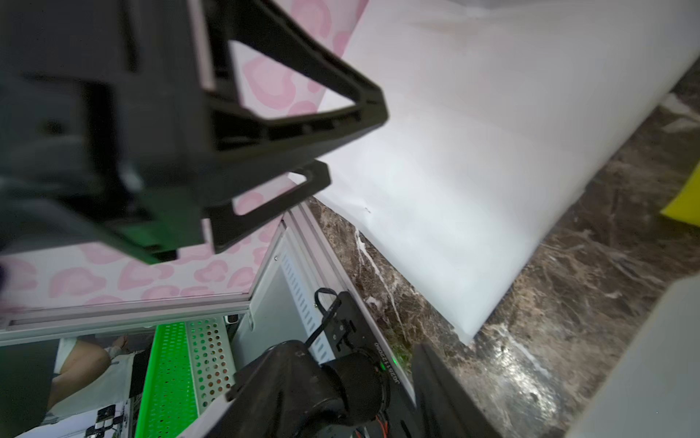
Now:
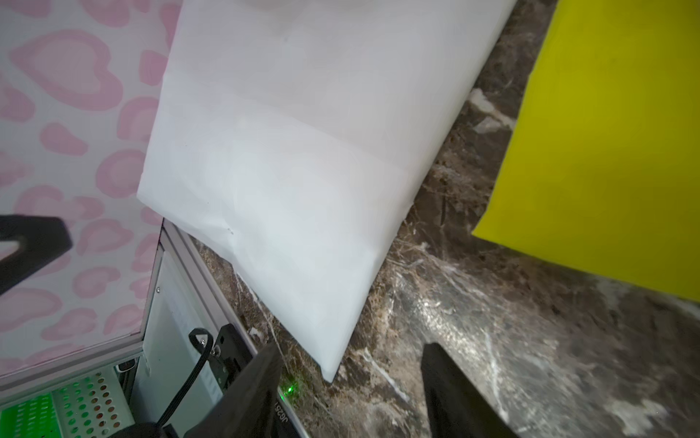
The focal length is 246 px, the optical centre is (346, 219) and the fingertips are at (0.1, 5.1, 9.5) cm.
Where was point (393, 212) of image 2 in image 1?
[562, 200]
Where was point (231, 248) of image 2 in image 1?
[367, 224]
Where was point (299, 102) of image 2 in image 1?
[471, 103]
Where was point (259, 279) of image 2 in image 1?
[398, 251]
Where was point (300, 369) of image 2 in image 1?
[420, 338]
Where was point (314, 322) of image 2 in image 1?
[458, 293]
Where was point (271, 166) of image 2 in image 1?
[433, 155]
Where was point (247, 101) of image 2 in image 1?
[416, 102]
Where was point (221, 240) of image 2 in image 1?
[359, 217]
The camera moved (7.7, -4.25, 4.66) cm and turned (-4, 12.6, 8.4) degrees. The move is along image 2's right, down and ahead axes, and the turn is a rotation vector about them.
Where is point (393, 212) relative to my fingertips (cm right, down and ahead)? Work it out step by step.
In image 1: (562, 200)
Lens distortion: small
Without the rotation = (562, 200) rotated by (4, -12.6, -8.4) degrees = (477, 163)
Disparity in x = 477 - 393 = 84 px
Pixels from centre = 477 - 346 = 131 px
Depth = (focal length * move right - pixels from centre * move ahead) / disparity = (246 * 7.7 - 131 * 4.66) / 84 = (1894.2 - 610.46) / 84 = 1283.74 / 84 = 15.3 cm
Right of the camera = (x - centre x) * depth / focal length = (393 - 346) * 15.3 / 246 = 2.9 cm
Down from the camera = (y - centre y) * depth / focal length = (212 - 219) * 15.3 / 246 = -0.4 cm
Offset = (right, down, depth) - fingertips = (2.9, -0.4, 15.3) - (0.1, 5.1, 9.5) = (2.8, -5.5, 5.8) cm
If I closed now, would that point be between the fingertips? no
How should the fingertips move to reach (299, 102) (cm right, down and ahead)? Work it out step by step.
In image 1: (471, 103)
Lens distortion: small
Without the rotation = (471, 103) rotated by (4, -12.6, -8.4) degrees = (394, 78)
Disparity in x = 394 - 299 = 95 px
Pixels from centre = 394 - 346 = 48 px
Depth = (focal length * move right - pixels from centre * move ahead) / disparity = (246 * 7.7 - 48 * 4.66) / 95 = (1894.2 - 223.68) / 95 = 1670.52 / 95 = 17.6 cm
Right of the camera ~ -3.4 cm
Down from the camera ~ -7.9 cm
Offset = (right, down, depth) - fingertips = (-3.4, -7.9, 17.6) - (0.1, 5.1, 9.5) = (-3.5, -13.0, 8.1) cm
If I closed now, would that point be between the fingertips? no
